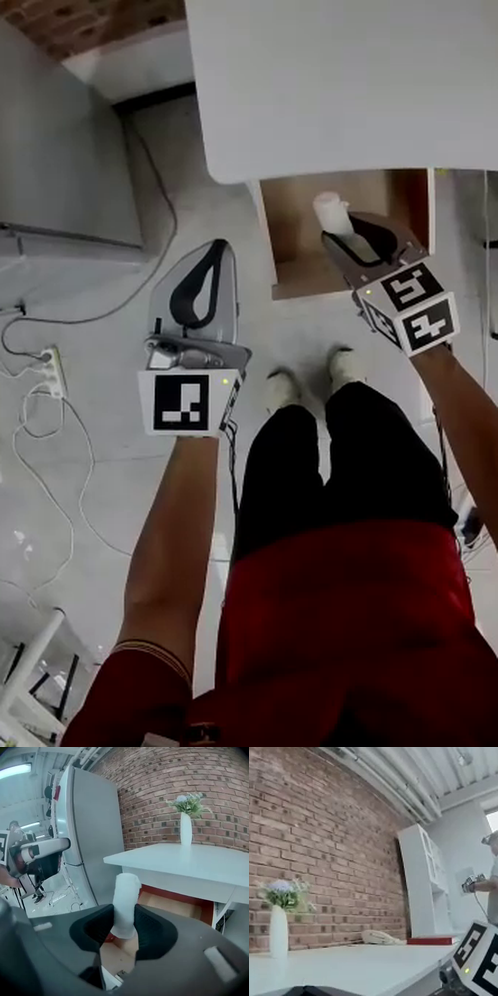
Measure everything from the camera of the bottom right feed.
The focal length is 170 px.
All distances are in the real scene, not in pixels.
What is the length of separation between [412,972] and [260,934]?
24.78 inches

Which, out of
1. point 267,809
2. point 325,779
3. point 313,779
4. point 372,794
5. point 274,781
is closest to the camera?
point 267,809

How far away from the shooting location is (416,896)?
1.86m

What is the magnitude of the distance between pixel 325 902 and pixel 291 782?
2.825 feet

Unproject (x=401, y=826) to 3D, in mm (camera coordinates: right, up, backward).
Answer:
(389, 621, -2524)

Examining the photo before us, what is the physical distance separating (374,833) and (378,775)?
78.9 cm

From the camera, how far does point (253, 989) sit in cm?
19.0

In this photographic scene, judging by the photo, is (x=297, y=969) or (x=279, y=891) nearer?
(x=297, y=969)

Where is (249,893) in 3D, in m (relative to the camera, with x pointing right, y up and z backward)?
(-0.539, -0.081, -0.612)

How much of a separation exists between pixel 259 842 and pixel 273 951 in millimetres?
559

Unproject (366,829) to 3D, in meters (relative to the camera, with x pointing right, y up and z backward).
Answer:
(-0.057, 0.390, -1.658)

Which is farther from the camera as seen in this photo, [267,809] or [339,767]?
[339,767]

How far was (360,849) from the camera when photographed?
147.6 centimetres

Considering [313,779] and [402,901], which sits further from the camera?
[402,901]

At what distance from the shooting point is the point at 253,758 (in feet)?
2.80

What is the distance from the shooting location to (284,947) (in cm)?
51.7

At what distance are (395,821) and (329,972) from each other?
2247 mm

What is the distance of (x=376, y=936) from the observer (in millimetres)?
1049

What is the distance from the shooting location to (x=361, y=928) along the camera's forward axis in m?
1.22

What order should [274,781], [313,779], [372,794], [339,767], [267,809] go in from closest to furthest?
[267,809] < [274,781] < [313,779] < [339,767] < [372,794]

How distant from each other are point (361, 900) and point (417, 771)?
7.182 ft

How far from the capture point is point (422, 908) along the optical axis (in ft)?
5.90

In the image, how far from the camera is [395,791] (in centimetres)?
232.4
